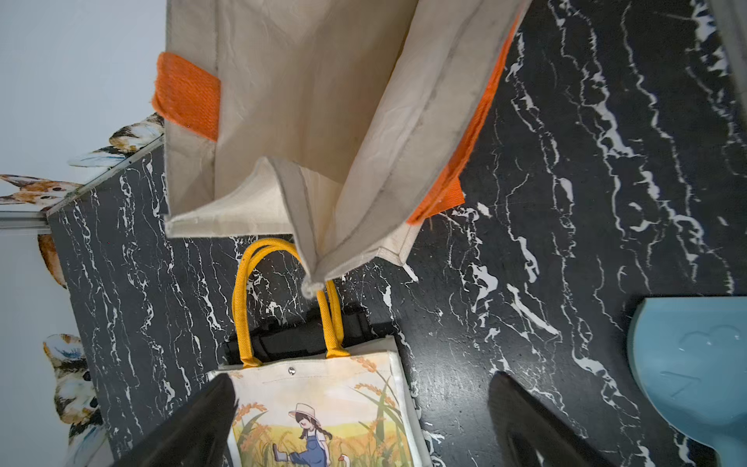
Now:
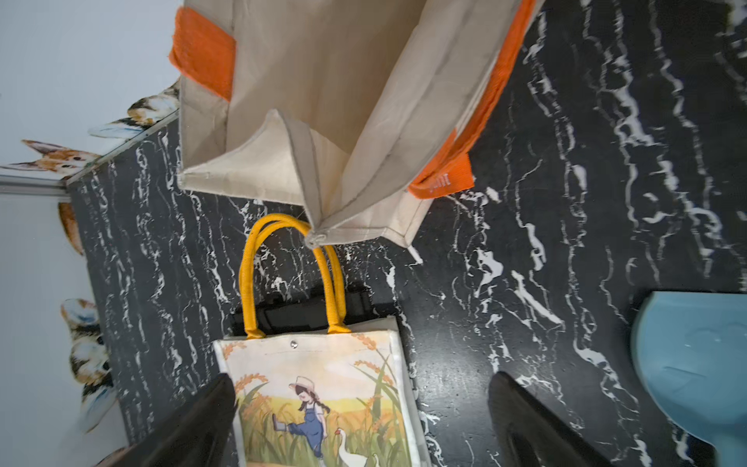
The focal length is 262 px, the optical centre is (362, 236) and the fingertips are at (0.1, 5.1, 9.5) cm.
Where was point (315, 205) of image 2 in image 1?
[310, 248]
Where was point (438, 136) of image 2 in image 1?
[430, 173]
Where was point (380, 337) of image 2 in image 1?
[380, 359]
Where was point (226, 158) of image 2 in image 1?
[215, 205]
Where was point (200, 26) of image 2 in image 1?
[183, 70]
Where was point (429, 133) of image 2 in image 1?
[421, 170]
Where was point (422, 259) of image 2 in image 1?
[417, 277]
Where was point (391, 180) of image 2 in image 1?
[385, 216]
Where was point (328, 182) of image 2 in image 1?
[321, 218]
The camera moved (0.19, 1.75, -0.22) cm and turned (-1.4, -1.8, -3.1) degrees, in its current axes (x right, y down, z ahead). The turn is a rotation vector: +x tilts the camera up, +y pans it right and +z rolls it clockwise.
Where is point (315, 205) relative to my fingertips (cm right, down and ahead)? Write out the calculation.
Match in image 1: (310, 248)
Lens distortion: small, but non-square pixels can throw off triangulation
Estimated depth ~ 14.4 cm
Right of the camera = (x - centre x) * depth / focal length = (315 - 362) * 14.4 / 262 = -2.6 cm
Down from the camera = (y - centre y) * depth / focal length = (205 - 236) * 14.4 / 262 = -1.7 cm
Offset = (right, down, depth) - fingertips = (-2.6, -1.7, 14.4) - (0.1, 5.1, 9.5) = (-2.7, -6.8, 4.9) cm
Would the fingertips close on that exact spot? no
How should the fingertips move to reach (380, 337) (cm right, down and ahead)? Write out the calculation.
Match in image 1: (380, 359)
Lens distortion: small, but non-square pixels can throw off triangulation
Estimated depth ~ 34.2 cm
Right of the camera ~ 2.4 cm
Down from the camera ~ 12.4 cm
Offset = (right, down, depth) - fingertips = (2.4, 12.4, 34.2) - (0.1, 5.1, 9.5) = (2.3, 7.3, 24.7) cm
Would the fingertips close on that exact spot? no
